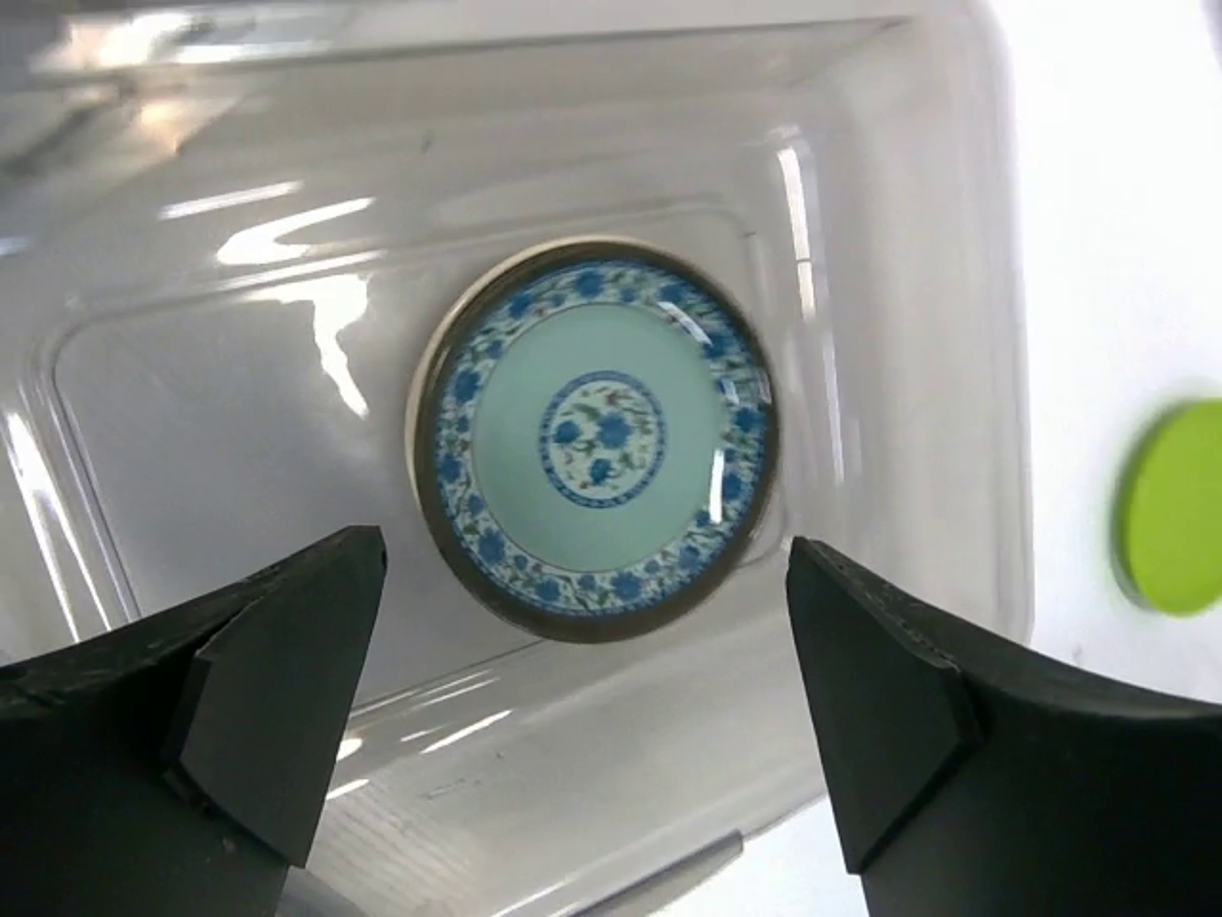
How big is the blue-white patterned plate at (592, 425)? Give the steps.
True span ≈ 14.9 cm
Opposite edges: (503, 616), (680, 262)
Span in the image = √((680 - 503)² + (616 - 262)²) = 396 px
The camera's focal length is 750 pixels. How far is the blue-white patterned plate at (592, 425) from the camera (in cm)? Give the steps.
Distance = focal length · true span / span in the image = 750 · 14.9 / 396 = 28.2 cm
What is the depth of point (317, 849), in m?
0.318
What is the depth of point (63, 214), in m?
0.248
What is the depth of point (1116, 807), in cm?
5.4
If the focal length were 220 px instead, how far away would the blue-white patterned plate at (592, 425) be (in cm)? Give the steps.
Distance = focal length · true span / span in the image = 220 · 14.9 / 396 = 8.3 cm
